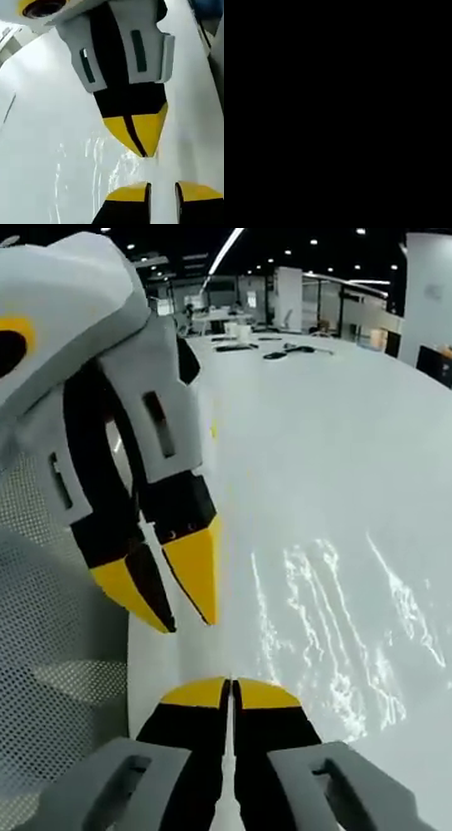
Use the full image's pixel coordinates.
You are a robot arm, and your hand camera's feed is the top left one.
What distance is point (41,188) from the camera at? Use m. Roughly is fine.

0.27 meters

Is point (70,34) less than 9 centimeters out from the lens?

Nope

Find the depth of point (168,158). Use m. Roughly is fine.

0.19 meters

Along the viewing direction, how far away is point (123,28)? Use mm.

105 millimeters

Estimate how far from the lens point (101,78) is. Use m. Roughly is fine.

0.14 meters

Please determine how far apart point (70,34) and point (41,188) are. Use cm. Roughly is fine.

26 centimeters

